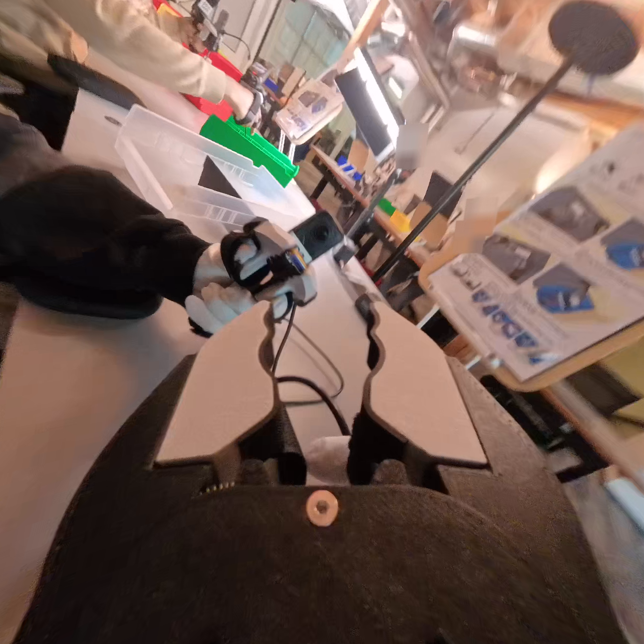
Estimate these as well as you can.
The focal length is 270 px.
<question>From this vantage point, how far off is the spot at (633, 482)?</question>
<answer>Approximately 114.1cm.</answer>
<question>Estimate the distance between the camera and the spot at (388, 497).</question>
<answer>5.2cm.</answer>
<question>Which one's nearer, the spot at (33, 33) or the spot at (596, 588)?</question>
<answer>It's the spot at (596, 588).</answer>
